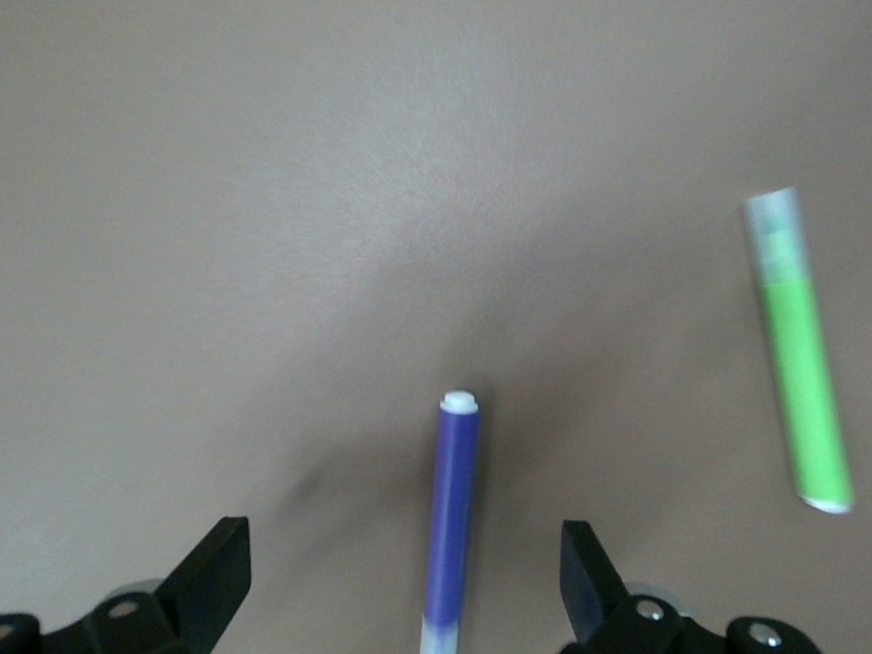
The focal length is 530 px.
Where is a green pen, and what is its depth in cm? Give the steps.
Pixel: (822, 476)
Opposite edges: (768, 194), (828, 511)
Size in pixels = sqrt((828 - 768)^2 + (511 - 194)^2) = 323 px
Actual size ≈ 13.3 cm
Depth = focal length * actual size / size in pixels = 530 * 13.3 / 323 = 21.8 cm
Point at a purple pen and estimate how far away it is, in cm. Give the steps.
Pixel: (458, 409)
Opposite edges: (431, 521), (468, 524)
Size in pixels = sqrt((468 - 431)^2 + (524 - 521)^2) = 37 px
Actual size ≈ 1.5 cm
Depth = focal length * actual size / size in pixels = 530 * 1.5 / 37 = 21.5 cm
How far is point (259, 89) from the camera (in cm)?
20.0
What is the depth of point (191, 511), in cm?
21.8
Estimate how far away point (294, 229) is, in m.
0.21
